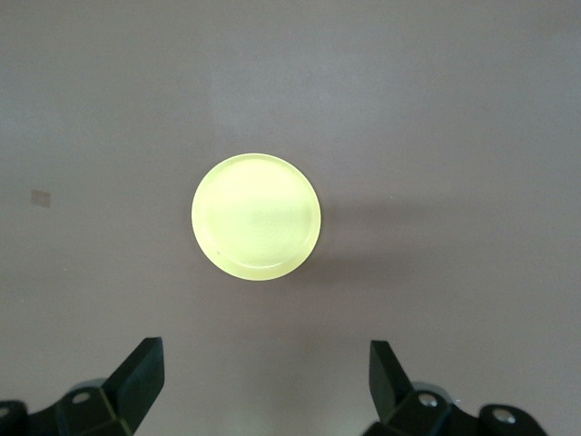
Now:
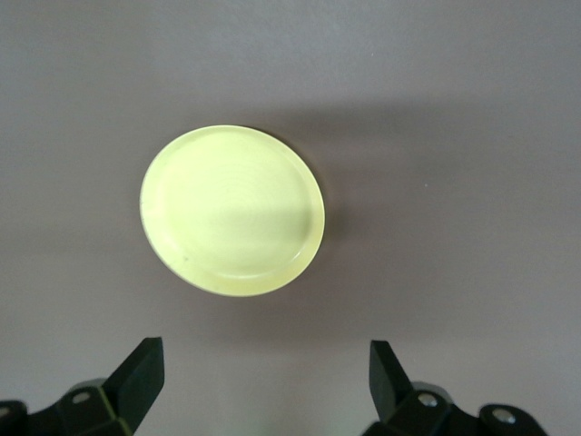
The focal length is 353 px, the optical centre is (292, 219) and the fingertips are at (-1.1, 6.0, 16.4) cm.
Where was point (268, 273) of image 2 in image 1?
[278, 264]
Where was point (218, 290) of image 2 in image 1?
[240, 276]
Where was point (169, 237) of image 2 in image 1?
[209, 234]
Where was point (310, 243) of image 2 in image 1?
[310, 239]
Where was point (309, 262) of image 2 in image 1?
[309, 252]
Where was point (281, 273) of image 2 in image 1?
[288, 263]
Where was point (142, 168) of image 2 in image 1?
[194, 184]
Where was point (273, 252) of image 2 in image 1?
[283, 248]
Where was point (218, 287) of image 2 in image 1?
[240, 274]
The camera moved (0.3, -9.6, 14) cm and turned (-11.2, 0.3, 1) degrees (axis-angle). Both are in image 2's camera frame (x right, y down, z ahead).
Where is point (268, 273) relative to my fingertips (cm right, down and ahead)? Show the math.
Match in image 1: (278, 264)
Lens distortion: small
Corrected for the turn = (278, 264) rotated by (11.2, -0.3, -1) degrees = (276, 195)
Disparity in y = 195 - 273 = -78 px
Pixels from centre = 195 - 219 = -24 px
Depth = (focal length * move down - pixels from centre * move ahead) / disparity = (353 * (-9.6) - (-24) * 14) / (-78) = (-3388.8 - (-336)) / (-78) = -3052.8 / (-78) = 39.1 cm
Right of the camera = (x - centre x) * depth / focal length = (268 - 292) * 39.1 / 353 = -2.7 cm
Down from the camera = (y - centre y) * depth / focal length = (273 - 219) * 39.1 / 353 = 6.0 cm
From the fingertips = (right, down, depth) - fingertips = (-2.7, 6.0, 39.1) - (-1.1, 6.0, 16.4) = (-1.6, 0.0, 22.7) cm
If I closed now, would that point be between the fingertips? no
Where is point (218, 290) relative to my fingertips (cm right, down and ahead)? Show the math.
Match in image 1: (240, 276)
Lens distortion: small
Corrected for the turn = (240, 276) rotated by (11.2, -0.3, -1) degrees = (239, 207)
Disparity in y = 207 - 290 = -83 px
Pixels from centre = 207 - 219 = -12 px
Depth = (focal length * move down - pixels from centre * move ahead) / disparity = (353 * (-9.6) - (-12) * 14) / (-83) = (-3388.8 - (-168)) / (-83) = -3220.8 / (-83) = 38.8 cm
Right of the camera = (x - centre x) * depth / focal length = (218 - 292) * 38.8 / 353 = -8.1 cm
Down from the camera = (y - centre y) * depth / focal length = (290 - 219) * 38.8 / 353 = 7.8 cm
From the fingertips = (right, down, depth) - fingertips = (-8.1, 7.8, 38.8) - (-1.1, 6.0, 16.4) = (-7.0, 1.8, 22.4) cm
If I closed now, would that point be between the fingertips? no
